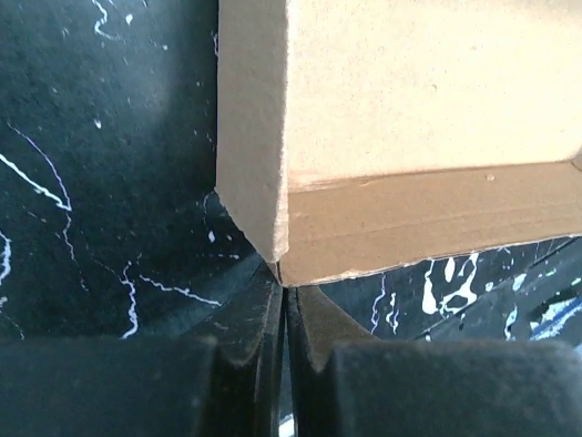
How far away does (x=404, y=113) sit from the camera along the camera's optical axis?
16.1cm

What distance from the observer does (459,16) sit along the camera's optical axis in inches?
6.07

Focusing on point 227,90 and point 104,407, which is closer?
point 104,407

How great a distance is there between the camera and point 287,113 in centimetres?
9.2

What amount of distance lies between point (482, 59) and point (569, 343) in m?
0.28

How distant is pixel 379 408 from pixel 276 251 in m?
0.08

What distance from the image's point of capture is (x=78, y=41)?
0.361ft

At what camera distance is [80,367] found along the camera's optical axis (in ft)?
0.10

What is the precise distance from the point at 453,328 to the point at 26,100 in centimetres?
23.8

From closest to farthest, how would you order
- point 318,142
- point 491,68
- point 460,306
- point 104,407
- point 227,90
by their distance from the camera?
point 104,407, point 227,90, point 318,142, point 491,68, point 460,306

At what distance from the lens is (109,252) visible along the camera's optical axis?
0.452ft

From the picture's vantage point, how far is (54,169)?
0.395 feet

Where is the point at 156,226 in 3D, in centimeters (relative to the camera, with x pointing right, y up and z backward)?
(-4.4, -0.3, -14.2)

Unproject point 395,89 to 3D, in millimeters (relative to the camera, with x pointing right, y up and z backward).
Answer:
(37, 46, -155)

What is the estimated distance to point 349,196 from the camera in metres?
0.15

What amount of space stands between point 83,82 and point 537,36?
17.1 cm

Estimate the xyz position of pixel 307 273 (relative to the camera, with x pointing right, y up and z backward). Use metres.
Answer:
(0.005, -0.015, -0.118)

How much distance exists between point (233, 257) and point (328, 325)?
8.0 cm

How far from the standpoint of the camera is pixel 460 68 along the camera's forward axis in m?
0.16

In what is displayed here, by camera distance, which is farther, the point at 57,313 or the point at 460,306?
the point at 460,306

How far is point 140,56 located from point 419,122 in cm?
10.2

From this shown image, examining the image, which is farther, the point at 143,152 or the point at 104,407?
the point at 143,152

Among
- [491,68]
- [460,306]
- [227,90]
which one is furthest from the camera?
[460,306]
